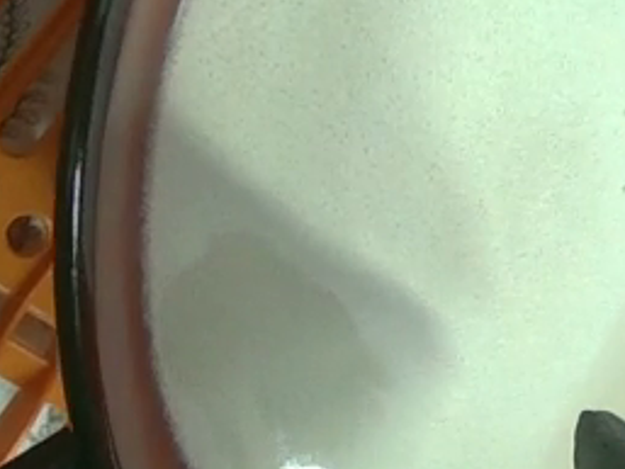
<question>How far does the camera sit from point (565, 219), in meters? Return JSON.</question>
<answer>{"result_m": 0.199}</answer>
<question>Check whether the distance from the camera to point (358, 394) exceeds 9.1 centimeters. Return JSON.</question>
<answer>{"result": true}</answer>
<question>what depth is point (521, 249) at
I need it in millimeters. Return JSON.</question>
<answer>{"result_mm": 194}</answer>
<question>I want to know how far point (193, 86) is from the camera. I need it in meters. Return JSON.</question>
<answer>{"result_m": 0.134}</answer>
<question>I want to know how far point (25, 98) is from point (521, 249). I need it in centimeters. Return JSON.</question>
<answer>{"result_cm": 11.5}</answer>
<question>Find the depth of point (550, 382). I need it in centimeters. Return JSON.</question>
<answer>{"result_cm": 20.5}</answer>
